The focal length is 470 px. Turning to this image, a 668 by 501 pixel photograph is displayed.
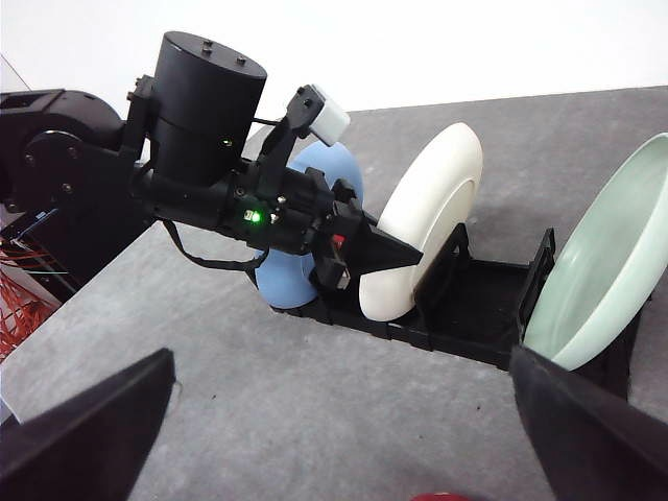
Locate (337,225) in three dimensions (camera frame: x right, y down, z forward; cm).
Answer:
(-0.4, -1.7, 34.3)

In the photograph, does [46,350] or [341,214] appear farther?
[46,350]

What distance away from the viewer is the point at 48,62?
1.57 m

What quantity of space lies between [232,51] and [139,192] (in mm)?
107

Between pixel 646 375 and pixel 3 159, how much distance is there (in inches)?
18.71

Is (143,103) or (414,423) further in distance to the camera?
(414,423)

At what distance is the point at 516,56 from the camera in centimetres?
72.0

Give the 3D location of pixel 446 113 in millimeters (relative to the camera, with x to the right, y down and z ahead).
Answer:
(178, -235, 817)

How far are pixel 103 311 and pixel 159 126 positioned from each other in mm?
600

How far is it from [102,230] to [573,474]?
181.6cm

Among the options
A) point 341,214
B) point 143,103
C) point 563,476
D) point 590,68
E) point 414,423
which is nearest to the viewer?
point 563,476

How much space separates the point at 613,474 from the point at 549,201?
532 millimetres

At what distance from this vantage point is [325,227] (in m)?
0.34

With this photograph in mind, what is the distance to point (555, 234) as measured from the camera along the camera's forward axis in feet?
1.71

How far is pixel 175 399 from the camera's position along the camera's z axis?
0.56 meters

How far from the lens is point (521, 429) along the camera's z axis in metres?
0.38

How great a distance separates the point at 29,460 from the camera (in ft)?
0.22

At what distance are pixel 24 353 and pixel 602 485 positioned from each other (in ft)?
2.99

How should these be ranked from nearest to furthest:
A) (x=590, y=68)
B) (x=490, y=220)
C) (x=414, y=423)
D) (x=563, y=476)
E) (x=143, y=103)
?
(x=563, y=476), (x=143, y=103), (x=414, y=423), (x=490, y=220), (x=590, y=68)

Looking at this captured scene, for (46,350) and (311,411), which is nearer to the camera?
(311,411)

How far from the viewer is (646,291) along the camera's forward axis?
0.910 feet

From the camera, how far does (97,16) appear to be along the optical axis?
1225mm

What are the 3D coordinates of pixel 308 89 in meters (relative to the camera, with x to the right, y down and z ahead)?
(-0.023, -0.105, 0.309)
